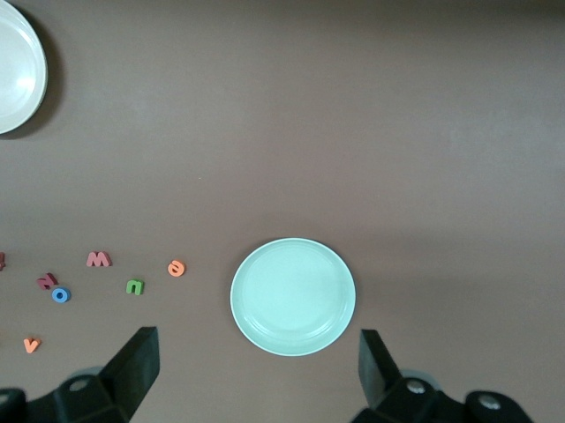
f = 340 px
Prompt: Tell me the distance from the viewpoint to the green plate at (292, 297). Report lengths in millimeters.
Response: I'd say 562 mm.

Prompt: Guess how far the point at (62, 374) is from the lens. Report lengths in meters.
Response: I'd say 0.59 m.

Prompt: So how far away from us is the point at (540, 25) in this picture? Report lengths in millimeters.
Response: Around 506 mm.

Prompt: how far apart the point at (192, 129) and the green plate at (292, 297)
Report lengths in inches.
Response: Looks like 12 in.

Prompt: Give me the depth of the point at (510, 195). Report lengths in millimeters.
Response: Approximately 542 mm.

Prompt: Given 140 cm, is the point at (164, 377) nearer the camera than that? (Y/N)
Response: Y.

